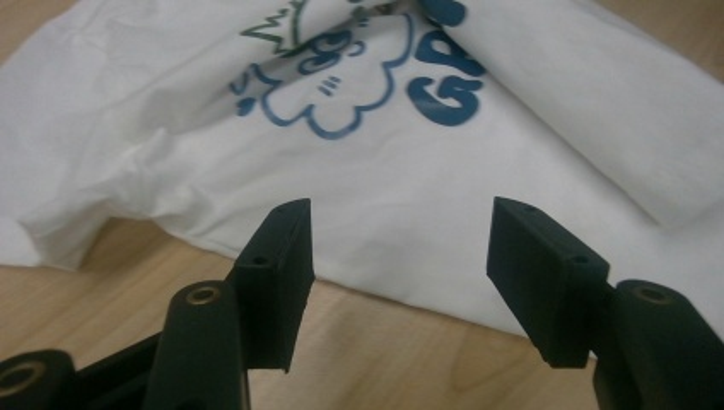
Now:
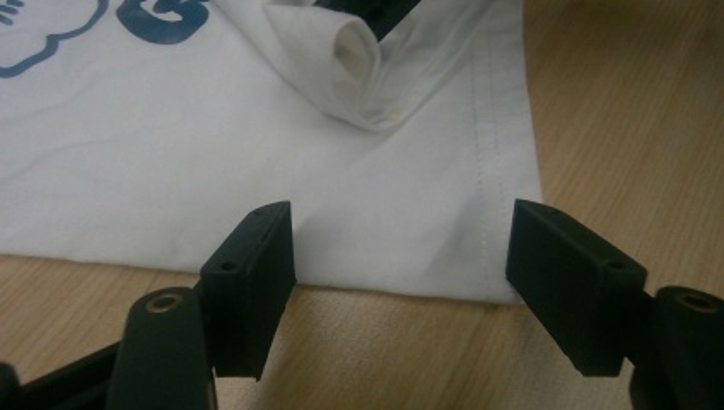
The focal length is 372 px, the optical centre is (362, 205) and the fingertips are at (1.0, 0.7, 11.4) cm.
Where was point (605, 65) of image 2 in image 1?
out of view
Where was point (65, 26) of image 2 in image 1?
[365, 100]
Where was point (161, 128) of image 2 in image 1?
[456, 201]
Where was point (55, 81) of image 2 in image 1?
[366, 147]
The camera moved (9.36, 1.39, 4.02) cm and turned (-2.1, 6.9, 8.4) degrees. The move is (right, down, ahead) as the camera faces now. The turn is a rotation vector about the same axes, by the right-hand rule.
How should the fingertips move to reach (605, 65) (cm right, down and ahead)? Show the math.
Same point in image 1: out of view, so can't triangulate
Depth ≈ 14.5 cm
Right of the camera = (x − centre x) × depth / focal length = (605 − 362) × 14.5 / 372 = 9.5 cm
Down from the camera = (y − centre y) × depth / focal length = (65 − 205) × 14.5 / 372 = -5.5 cm
Offset = (right, down, depth) − fingertips = (9.5, -5.5, 14.5) − (1.0, 0.7, 11.4) = (8.5, -6.2, 3.1) cm
Between the fingers? no
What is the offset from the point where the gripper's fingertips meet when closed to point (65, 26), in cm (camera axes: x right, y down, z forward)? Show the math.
Same point in image 1: (365, 100)
Lens distortion: small
Corrected for the turn = (365, 100) rotated by (2.1, -6.9, -8.4) degrees = (303, 88)
Disparity in x = 303 − 65 = 238 px
Pixels from centre = 303 − 362 = -59 px
Depth = (focal length × move right − pixels from centre × move ahead) / disparity = (372 × 9.36 − (-59) × 4.02) / 238 = (3481.92 − (-237.18)) / 238 = 3719.1 / 238 = 15.6 cm
Right of the camera ≈ -12.6 cm
Down from the camera ≈ -7.6 cm
Offset = (right, down, depth) − fingertips = (-12.6, -7.6, 15.6) − (1.0, 0.7, 11.4) = (-13.6, -8.3, 4.2) cm
Between the fingers? no
